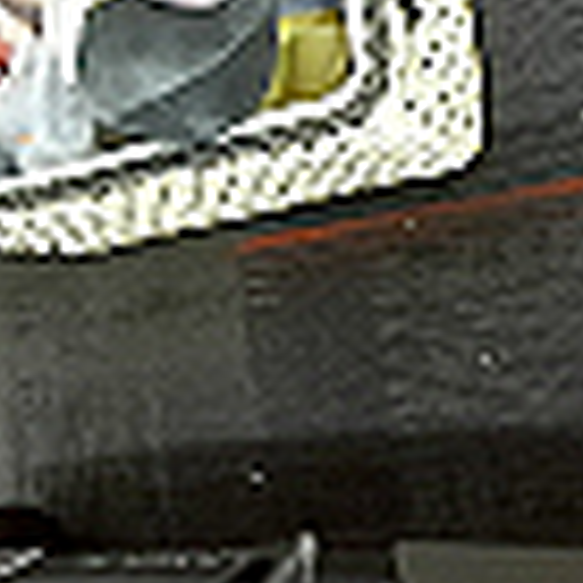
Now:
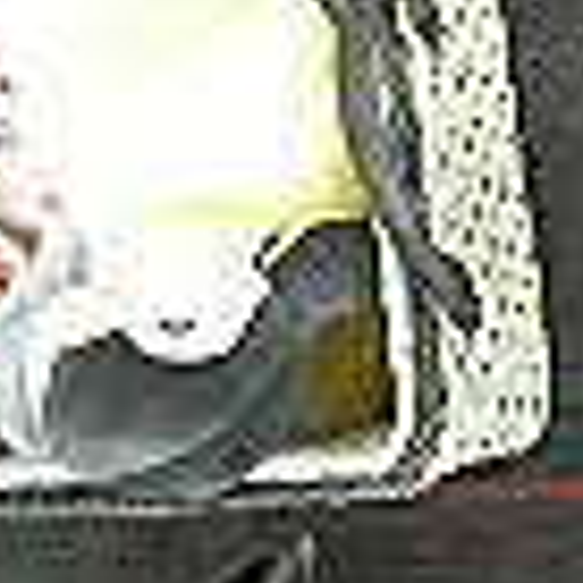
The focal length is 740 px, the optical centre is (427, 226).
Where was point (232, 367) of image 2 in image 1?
[225, 16]
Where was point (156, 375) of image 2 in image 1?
[165, 18]
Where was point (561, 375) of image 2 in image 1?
[493, 107]
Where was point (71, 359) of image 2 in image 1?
[100, 10]
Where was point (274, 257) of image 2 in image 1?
out of view
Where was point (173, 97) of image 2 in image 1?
out of view
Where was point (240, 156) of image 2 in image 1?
out of view
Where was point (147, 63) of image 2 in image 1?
out of view
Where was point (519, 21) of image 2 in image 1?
out of view
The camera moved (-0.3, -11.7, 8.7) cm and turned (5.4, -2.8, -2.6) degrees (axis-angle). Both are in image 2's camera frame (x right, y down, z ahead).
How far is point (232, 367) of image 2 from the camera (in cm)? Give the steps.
Match in image 1: (225, 16)
Lens distortion: small
Corrected for the turn = (225, 16) rotated by (-5.4, 2.8, 2.6) degrees = (275, 84)
Shift in y = 84 − 367 = -283 px
Pixels from centre = 84 − 226 = -142 px
Depth = (focal length × move down − pixels from centre × move ahead) ÷ shift = (740 × (-11.7) − (-142) × 8.7) ÷ (-283) = (-8658 − (-1235.4)) ÷ (-283) = -7422.6 ÷ (-283) = 26.2 cm
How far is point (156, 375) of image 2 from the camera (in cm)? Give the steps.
Match in image 1: (165, 18)
Lens distortion: small
Corrected for the turn = (165, 18) rotated by (-5.4, 2.8, 2.6) degrees = (218, 84)
Shift in y = 84 − 375 = -291 px
Pixels from centre = 84 − 226 = -142 px
Depth = (focal length × move down − pixels from centre × move ahead) ÷ shift = (740 × (-11.7) − (-142) × 8.7) ÷ (-291) = (-8658 − (-1235.4)) ÷ (-291) = -7422.6 ÷ (-291) = 25.5 cm
